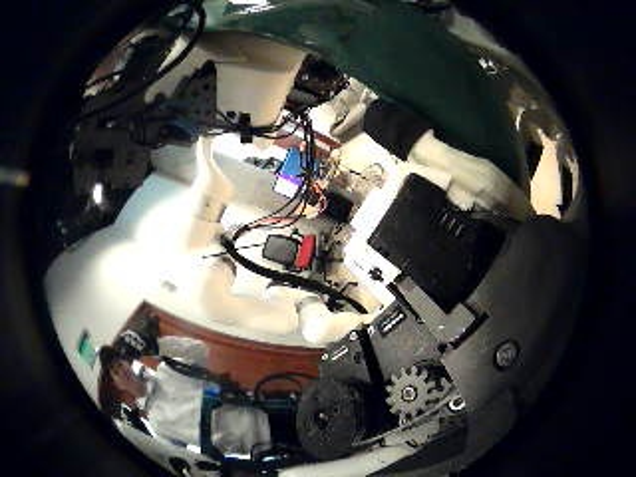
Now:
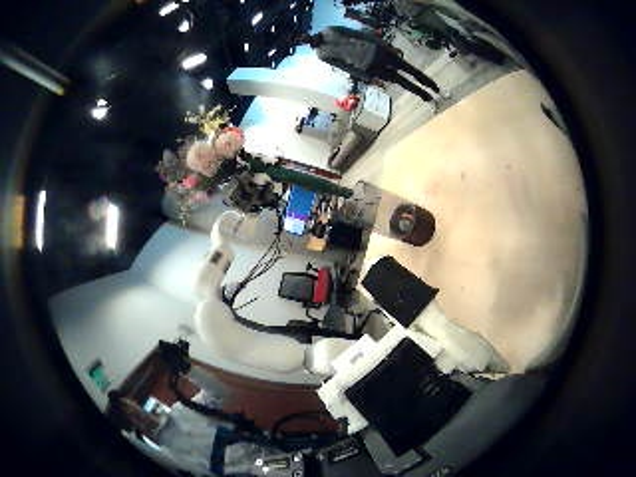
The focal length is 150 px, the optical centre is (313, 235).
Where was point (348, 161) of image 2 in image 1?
[352, 132]
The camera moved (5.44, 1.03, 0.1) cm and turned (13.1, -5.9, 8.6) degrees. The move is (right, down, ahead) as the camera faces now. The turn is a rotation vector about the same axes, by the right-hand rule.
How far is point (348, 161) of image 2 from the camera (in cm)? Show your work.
In image 1: (352, 132)
Lens distortion: too large to triangulate
Depth by eye ≈ 368.9 cm
